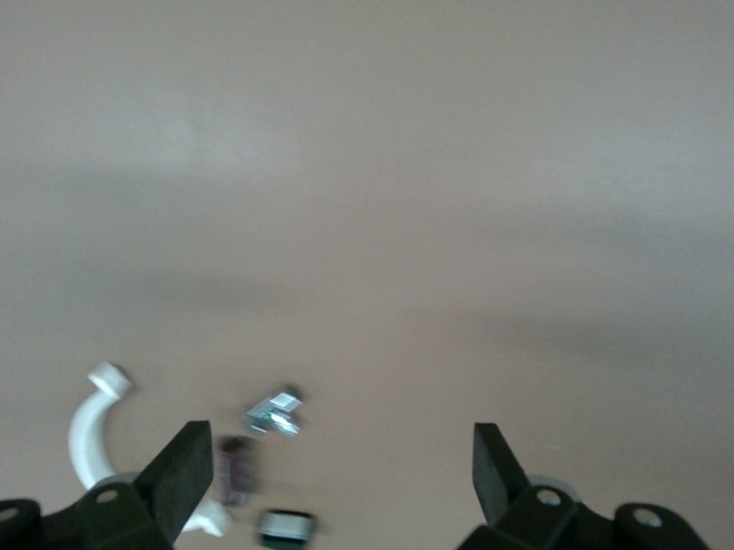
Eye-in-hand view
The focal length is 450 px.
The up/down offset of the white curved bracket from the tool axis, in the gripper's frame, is 15.5 centimeters down.
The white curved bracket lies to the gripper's left.
